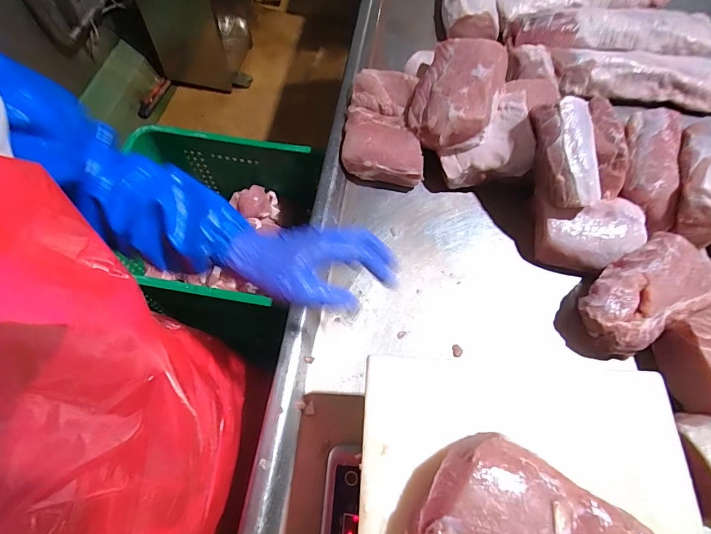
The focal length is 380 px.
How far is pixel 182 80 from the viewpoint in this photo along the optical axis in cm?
179.6

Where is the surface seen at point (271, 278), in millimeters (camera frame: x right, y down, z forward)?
(-78, 10, 354)

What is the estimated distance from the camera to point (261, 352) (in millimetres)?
882

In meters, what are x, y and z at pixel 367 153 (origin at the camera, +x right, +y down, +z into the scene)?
(0.019, -0.184, 0.622)

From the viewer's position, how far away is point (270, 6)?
2112 mm

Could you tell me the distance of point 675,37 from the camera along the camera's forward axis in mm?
739

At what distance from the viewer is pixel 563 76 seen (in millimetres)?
691

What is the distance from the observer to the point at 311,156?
2.566 feet

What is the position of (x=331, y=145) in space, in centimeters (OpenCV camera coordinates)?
(-4.2, -21.0, 65.9)

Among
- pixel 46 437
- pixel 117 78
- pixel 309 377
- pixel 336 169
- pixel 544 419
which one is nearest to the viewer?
pixel 46 437

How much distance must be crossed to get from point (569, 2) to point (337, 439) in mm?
937

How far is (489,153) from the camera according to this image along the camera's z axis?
597mm

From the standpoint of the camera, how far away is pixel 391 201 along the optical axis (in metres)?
0.644

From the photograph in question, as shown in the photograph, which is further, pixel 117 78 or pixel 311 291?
pixel 117 78

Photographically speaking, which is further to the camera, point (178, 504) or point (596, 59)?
point (596, 59)

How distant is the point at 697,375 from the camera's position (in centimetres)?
47.3

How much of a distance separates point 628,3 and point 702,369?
747mm

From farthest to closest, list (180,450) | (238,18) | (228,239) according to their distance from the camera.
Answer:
(238,18) > (228,239) > (180,450)

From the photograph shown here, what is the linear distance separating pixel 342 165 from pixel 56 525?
1.875 ft

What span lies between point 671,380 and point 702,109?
549 millimetres

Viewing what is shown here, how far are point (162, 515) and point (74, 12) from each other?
71.00 inches

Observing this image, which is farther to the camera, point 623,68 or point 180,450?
point 623,68

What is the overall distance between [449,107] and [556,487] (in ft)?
1.626
